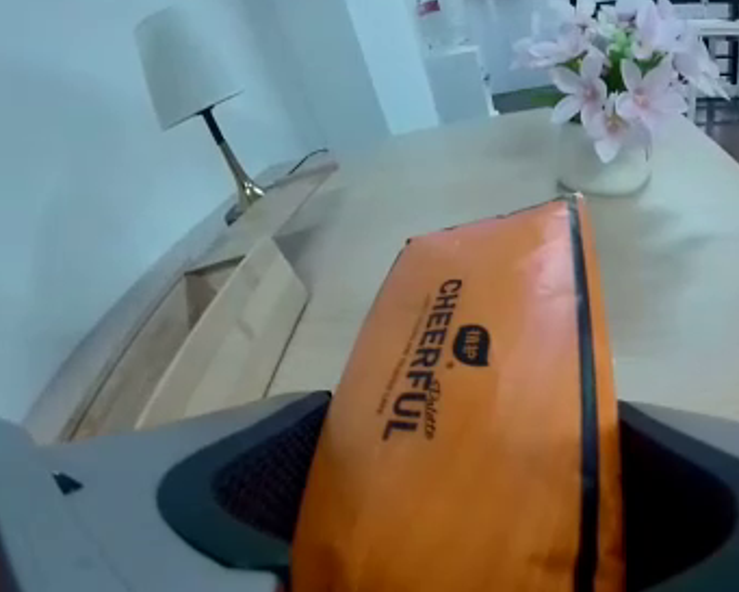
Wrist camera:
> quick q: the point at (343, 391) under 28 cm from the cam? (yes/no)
Yes
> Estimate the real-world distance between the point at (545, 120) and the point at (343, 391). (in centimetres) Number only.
57.2
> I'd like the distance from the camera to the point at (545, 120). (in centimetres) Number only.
46.1
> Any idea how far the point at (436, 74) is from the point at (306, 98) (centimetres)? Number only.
68.4
